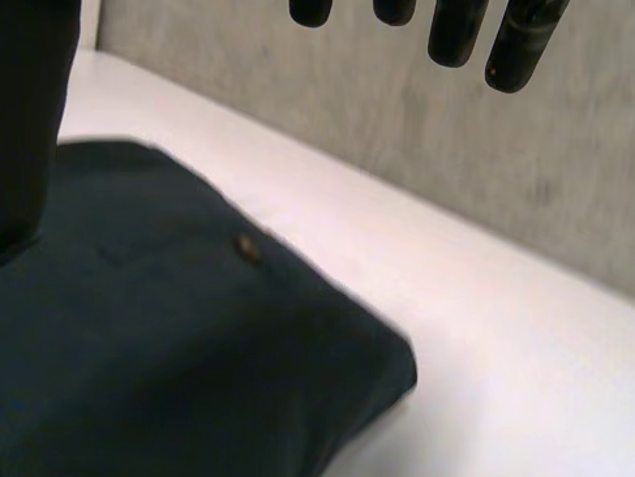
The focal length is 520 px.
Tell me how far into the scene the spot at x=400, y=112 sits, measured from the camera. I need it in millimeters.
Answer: 651 mm
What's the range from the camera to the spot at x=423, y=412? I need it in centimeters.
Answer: 30.9 cm
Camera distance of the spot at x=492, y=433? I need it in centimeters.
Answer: 31.0 cm
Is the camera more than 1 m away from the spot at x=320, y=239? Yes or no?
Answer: no
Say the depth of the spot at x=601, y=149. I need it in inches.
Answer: 21.7 in
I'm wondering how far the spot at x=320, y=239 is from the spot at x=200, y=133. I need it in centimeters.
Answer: 27.0 cm
